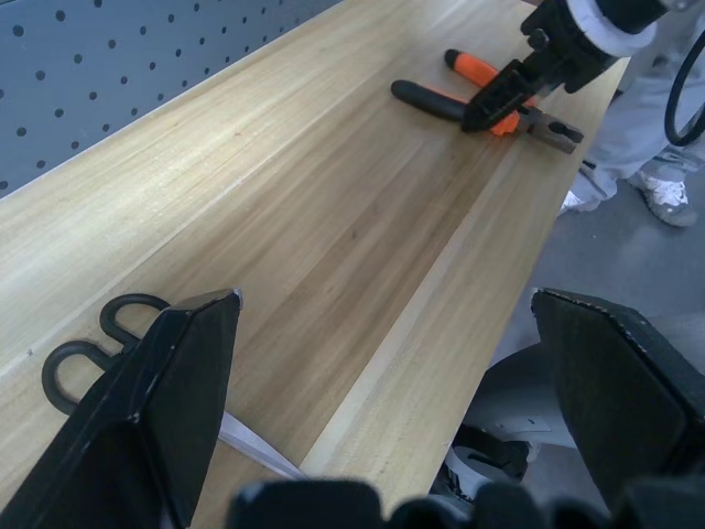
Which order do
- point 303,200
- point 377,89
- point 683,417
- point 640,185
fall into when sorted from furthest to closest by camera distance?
1. point 640,185
2. point 377,89
3. point 303,200
4. point 683,417

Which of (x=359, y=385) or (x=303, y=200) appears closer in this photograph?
(x=359, y=385)

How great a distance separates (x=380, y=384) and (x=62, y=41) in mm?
259

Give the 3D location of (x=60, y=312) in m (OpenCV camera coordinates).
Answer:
(-0.150, 0.023, 0.220)

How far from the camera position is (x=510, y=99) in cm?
32.1

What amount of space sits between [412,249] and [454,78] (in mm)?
210

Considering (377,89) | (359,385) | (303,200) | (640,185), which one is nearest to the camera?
(359,385)

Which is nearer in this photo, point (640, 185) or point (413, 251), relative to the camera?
point (413, 251)

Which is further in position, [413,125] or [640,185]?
[640,185]

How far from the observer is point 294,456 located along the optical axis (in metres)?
0.200

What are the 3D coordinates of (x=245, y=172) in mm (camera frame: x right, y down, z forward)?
(-73, -65, 295)

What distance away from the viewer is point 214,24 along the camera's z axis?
1.076ft

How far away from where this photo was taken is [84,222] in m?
0.254

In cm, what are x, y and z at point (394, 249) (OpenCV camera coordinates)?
(2.7, -1.1, 27.3)

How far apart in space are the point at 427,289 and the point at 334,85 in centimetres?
20.8

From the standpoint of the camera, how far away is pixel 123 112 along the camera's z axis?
30.0 centimetres

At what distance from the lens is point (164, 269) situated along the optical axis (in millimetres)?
243

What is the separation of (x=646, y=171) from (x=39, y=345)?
1.411 meters

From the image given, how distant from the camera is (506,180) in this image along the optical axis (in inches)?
12.73

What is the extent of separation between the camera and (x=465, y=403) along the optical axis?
224mm

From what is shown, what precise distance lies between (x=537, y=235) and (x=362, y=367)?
0.512 ft

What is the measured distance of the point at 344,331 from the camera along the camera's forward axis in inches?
9.38

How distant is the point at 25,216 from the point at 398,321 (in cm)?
22.6
